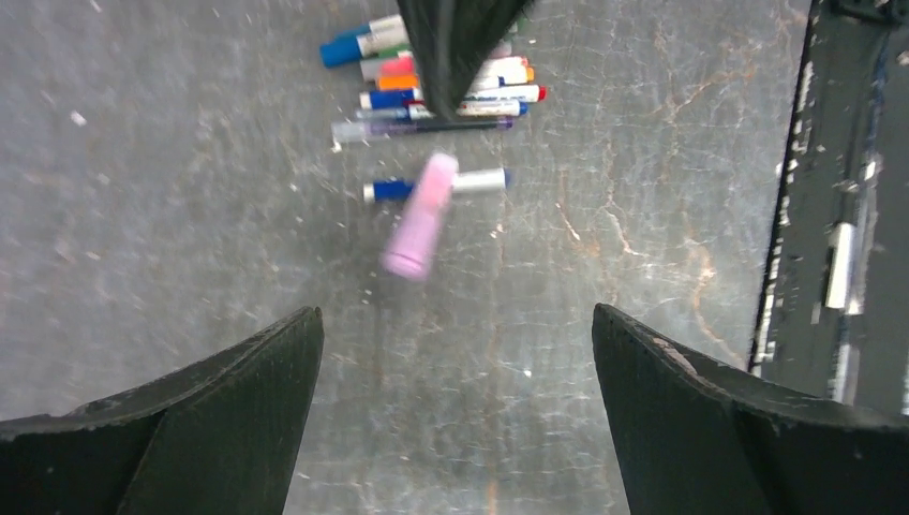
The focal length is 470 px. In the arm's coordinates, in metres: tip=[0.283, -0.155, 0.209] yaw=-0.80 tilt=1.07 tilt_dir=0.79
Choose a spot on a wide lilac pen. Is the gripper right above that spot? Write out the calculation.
Wide lilac pen: at (427, 195)
Where the gripper would land: (468, 332)
Gap right in the picture ≈ -0.028 m
Gap up in the picture ≈ 0.094 m
Picture right, in the arm's axes = (cos(yaw), sin(yaw)) = (cos(-0.80), sin(-0.80)) = (0.697, -0.717)
Picture up, in the arm's axes = (-sin(yaw), cos(yaw)) = (0.717, 0.697)
Move = gap right · picture right + gap up · picture up = -0.028 · (0.697, -0.717) + 0.094 · (0.717, 0.697) = (0.048, 0.086) m
New position = tip + move = (0.283, -0.155) + (0.048, 0.086) = (0.331, -0.069) m
Distance to move = √(0.048² + 0.086²) = 0.098 m
Lined up (within 0.02 m)? 0.098 ≥ 0.02, so no
